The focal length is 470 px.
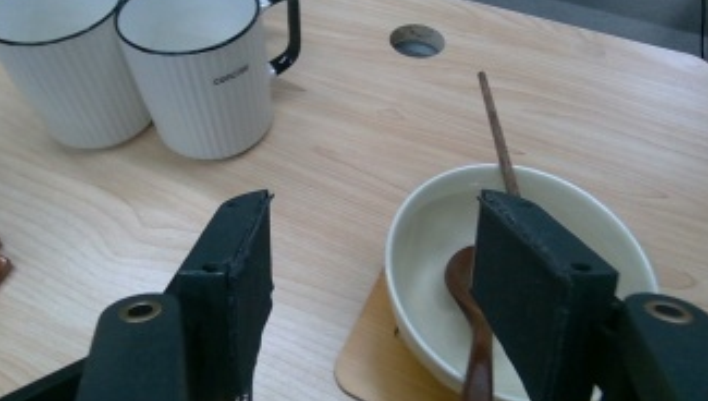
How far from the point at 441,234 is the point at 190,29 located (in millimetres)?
216

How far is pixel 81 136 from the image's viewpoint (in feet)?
1.04

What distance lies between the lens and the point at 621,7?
60.47 inches

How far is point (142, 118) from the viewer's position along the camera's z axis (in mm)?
335

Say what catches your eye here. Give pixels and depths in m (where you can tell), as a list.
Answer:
- brown spoon (471, 369): 0.183 m
- wooden coaster (375, 365): 0.251 m
- chopstick (497, 131)
- white bowl (569, 205): 0.247 m

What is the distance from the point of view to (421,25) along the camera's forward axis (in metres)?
0.44

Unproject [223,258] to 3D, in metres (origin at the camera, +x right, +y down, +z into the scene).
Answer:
(-0.021, 0.009, 0.075)

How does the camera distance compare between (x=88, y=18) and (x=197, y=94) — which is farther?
(x=88, y=18)

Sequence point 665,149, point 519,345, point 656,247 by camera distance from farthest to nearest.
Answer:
point 665,149, point 656,247, point 519,345

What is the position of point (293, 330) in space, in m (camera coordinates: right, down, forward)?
(-0.034, 0.073, 0.264)

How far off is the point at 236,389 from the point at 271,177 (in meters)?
0.26

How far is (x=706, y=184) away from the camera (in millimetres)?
339

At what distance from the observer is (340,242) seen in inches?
11.75

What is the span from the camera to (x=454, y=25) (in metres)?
0.44

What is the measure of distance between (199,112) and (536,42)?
30.9 cm

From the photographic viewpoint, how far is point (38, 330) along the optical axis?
256 mm

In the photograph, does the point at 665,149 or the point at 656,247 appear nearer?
the point at 656,247

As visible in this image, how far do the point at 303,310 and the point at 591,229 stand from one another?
0.16 m
